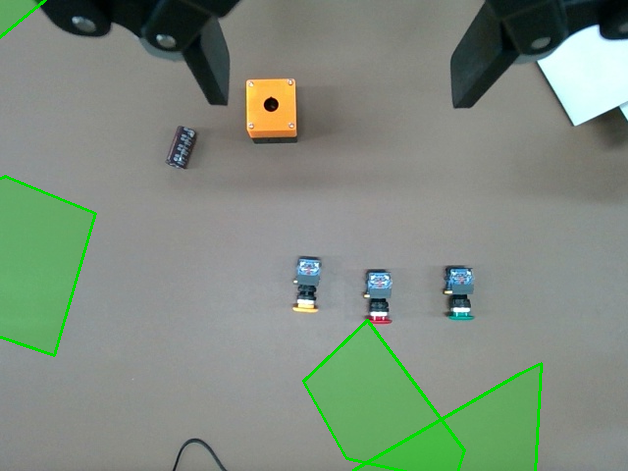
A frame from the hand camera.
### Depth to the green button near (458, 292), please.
approximately 0.569 m

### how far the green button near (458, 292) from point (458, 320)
approximately 0.053 m

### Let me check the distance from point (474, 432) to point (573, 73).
approximately 0.568 m

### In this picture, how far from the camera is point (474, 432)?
approximately 0.579 m

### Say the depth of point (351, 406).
approximately 0.582 m

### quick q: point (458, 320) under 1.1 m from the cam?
yes

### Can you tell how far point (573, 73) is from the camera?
approximately 0.570 m

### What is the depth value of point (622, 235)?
approximately 0.604 m

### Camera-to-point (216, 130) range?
approximately 0.618 m

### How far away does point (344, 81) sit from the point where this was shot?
approximately 0.625 m

